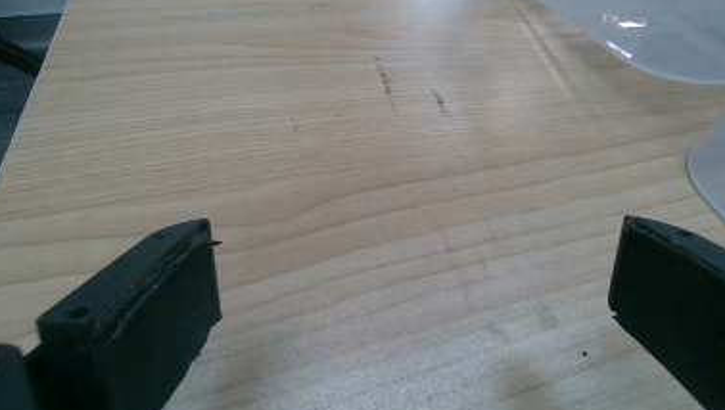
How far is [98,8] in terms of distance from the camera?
256mm

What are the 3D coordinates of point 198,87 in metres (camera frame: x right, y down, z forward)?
(-0.083, -0.060, 0.212)

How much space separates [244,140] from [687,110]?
0.226 m

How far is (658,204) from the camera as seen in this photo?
0.567 ft

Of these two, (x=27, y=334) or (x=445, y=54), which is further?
(x=445, y=54)

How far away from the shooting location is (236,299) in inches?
5.51

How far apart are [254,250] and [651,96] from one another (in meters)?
0.219

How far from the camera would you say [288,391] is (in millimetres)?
122

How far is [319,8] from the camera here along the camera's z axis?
0.877ft

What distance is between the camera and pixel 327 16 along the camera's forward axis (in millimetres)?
261

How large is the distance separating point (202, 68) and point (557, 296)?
0.201 meters

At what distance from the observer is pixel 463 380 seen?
0.412ft

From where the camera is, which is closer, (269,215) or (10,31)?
(269,215)

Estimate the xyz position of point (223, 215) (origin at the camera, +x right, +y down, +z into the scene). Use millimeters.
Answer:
(-54, 4, 162)

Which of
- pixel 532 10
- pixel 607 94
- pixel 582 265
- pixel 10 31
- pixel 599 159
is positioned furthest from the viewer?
pixel 10 31

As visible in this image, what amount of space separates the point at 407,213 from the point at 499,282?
43 millimetres

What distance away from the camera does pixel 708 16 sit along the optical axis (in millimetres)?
271

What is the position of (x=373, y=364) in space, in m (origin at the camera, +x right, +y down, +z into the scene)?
(0.003, 0.049, 0.128)

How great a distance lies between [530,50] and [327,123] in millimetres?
136

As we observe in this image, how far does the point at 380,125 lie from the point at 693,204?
139 mm

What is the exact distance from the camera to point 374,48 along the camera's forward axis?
24.0cm

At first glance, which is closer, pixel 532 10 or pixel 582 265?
pixel 582 265

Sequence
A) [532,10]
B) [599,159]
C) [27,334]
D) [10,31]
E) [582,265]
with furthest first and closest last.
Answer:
[10,31] → [532,10] → [599,159] → [582,265] → [27,334]
